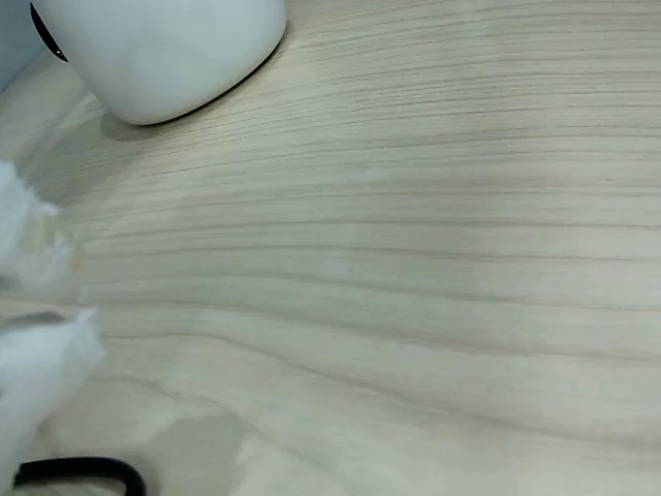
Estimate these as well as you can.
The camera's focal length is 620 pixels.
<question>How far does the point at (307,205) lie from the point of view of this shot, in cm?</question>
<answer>about 13.9 cm</answer>
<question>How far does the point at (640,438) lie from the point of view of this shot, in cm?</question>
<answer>about 7.5 cm</answer>
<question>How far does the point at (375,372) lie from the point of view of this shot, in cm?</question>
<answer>about 10.1 cm</answer>
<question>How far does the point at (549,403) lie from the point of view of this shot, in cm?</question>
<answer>about 8.5 cm</answer>
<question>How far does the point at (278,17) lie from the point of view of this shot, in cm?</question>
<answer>about 20.0 cm</answer>
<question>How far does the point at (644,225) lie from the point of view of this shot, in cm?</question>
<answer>about 9.8 cm</answer>
